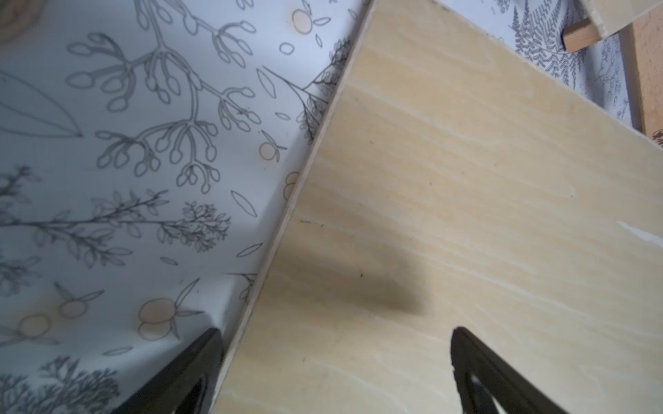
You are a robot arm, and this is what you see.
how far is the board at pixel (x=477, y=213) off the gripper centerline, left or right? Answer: Right by 0.08 m.
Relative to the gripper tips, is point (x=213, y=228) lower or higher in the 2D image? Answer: Higher.
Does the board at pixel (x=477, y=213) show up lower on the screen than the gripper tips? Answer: No.
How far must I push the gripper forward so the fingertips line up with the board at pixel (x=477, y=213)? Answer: 0.06 m.
